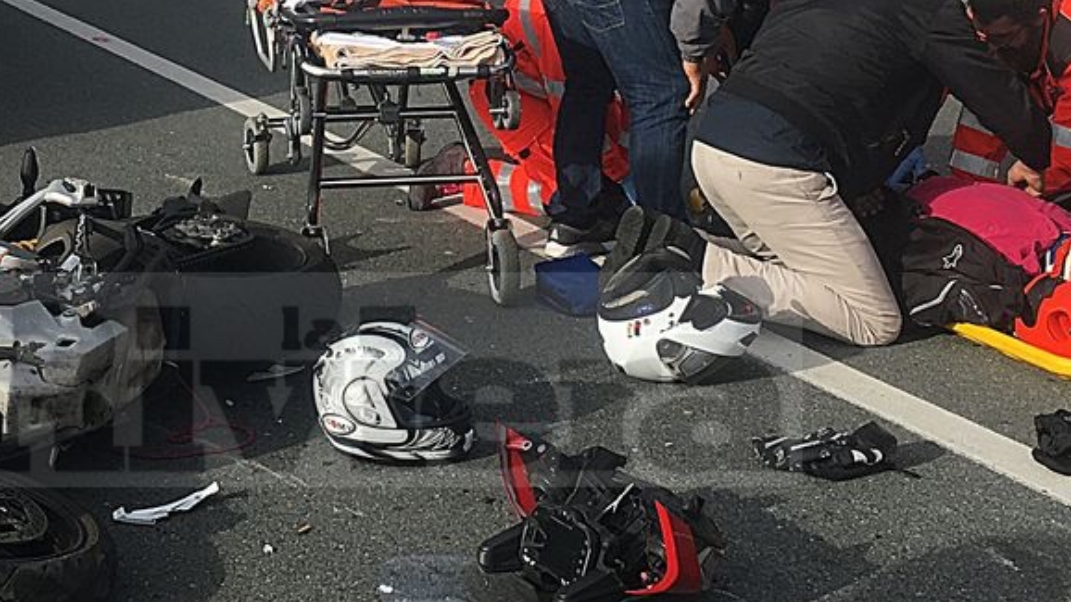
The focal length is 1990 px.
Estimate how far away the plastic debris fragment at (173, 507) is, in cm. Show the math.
Edge pixels: (113, 522), (222, 492)
Actual size ≈ 25.3 cm
Size in pixels = √((222 − 113)² + (522 − 492)²) = 113 px
Distance from the camera = focal length × actual size ÷ size in pixels = 1990 × 25.3 ÷ 113 = 445.5 cm
